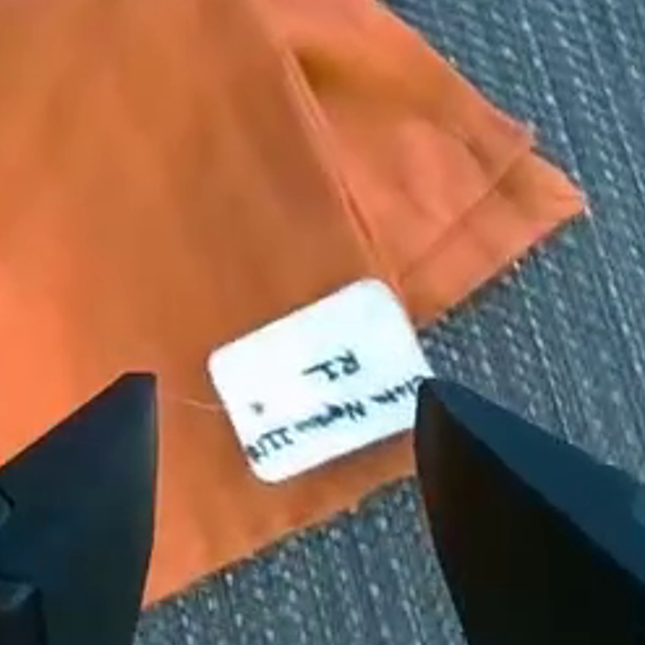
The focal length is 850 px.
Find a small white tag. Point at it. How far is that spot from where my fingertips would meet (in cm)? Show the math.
Where the fingertips would meet: pixel (293, 412), depth ≈ 10.9 cm
Small white tag: pixel (314, 416), depth ≈ 22.0 cm
Ahead = object depth - fingertip depth = 22.0 - 10.9 = 11.1 cm
Right of the fingertips ≈ 1.6 cm
Down from the fingertips ≈ 2.0 cm
Distance = √(ahead² + right² + down²) = √(11.1² + 1.6² + 2.0²) = 11.4 cm
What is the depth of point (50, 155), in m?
0.242
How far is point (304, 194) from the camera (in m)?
0.228
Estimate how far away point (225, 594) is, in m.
0.226
